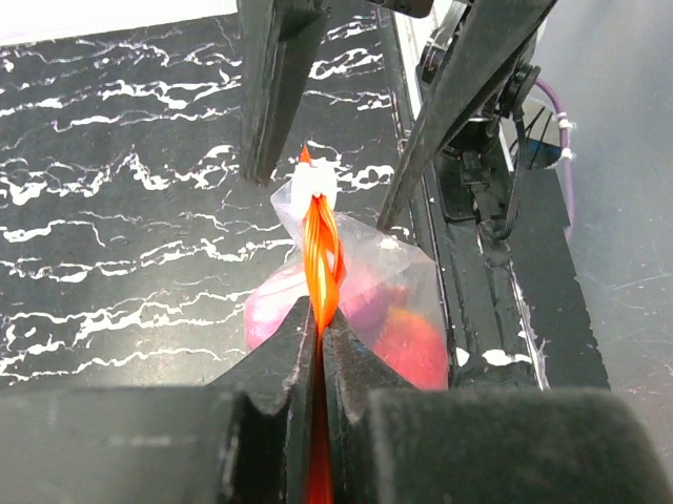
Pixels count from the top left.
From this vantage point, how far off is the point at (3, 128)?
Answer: It's roughly 0.526 m from the lens.
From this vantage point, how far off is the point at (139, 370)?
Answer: It's roughly 0.400 m from the lens.
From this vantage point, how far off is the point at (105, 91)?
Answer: It's roughly 0.536 m from the lens.
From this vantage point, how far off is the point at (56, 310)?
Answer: It's roughly 0.429 m from the lens.
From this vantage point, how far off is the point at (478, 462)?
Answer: It's roughly 0.031 m from the lens.
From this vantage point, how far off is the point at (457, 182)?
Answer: It's roughly 0.447 m from the lens.
